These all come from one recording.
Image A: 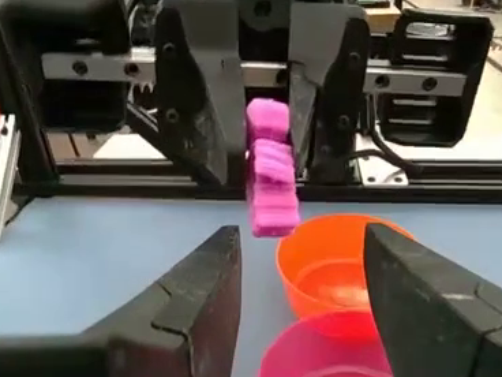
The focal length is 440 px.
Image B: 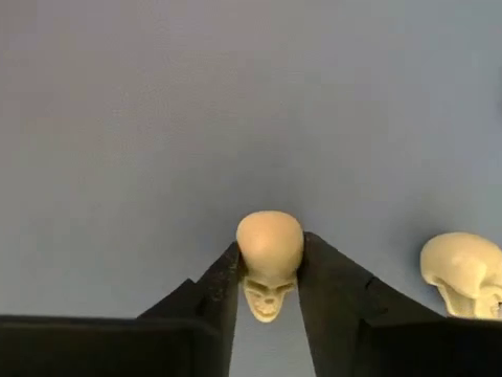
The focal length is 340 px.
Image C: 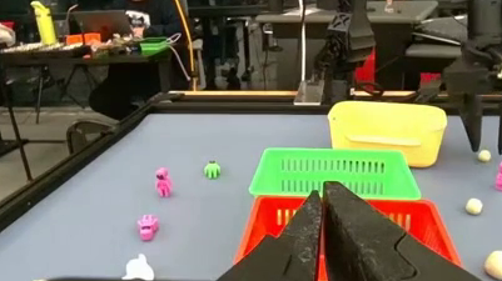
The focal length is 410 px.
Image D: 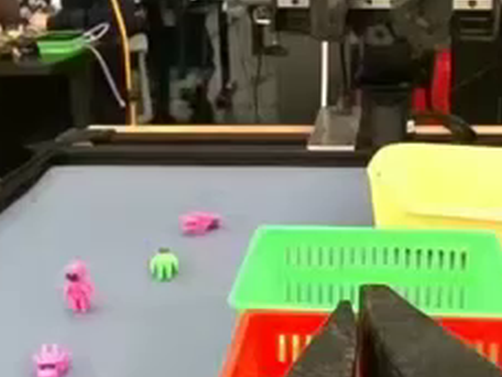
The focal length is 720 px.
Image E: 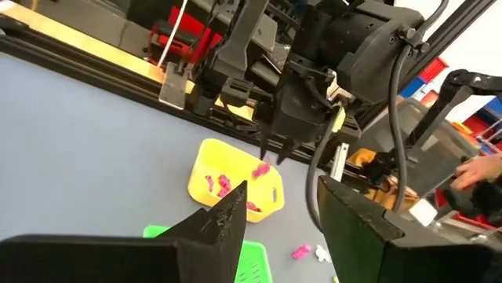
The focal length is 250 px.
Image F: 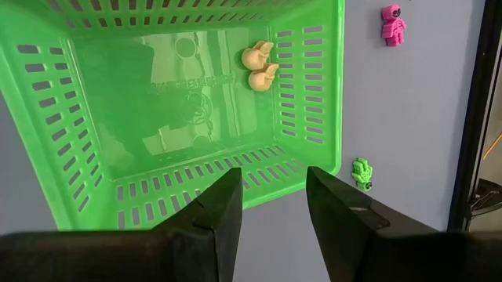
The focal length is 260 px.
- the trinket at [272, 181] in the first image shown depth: 10.9 cm.
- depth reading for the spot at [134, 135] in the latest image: 16.0 cm.
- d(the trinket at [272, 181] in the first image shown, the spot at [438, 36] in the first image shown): 12.2 cm.
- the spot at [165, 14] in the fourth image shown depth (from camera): 339.8 cm.
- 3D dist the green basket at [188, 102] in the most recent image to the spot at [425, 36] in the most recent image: 25.0 cm.
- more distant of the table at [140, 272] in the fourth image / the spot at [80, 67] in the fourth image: The spot at [80, 67] in the fourth image.
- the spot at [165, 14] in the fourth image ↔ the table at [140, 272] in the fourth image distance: 300.6 cm.
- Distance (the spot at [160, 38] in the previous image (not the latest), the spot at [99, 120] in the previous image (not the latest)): 211.5 cm.
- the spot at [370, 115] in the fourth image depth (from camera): 73.7 cm.
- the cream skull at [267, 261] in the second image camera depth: 9.4 cm.
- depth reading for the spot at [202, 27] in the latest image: 15.9 cm.
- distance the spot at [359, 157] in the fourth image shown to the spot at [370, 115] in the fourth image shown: 4.6 cm.
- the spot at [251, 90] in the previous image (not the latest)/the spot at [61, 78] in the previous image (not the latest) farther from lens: The spot at [61, 78] in the previous image (not the latest).
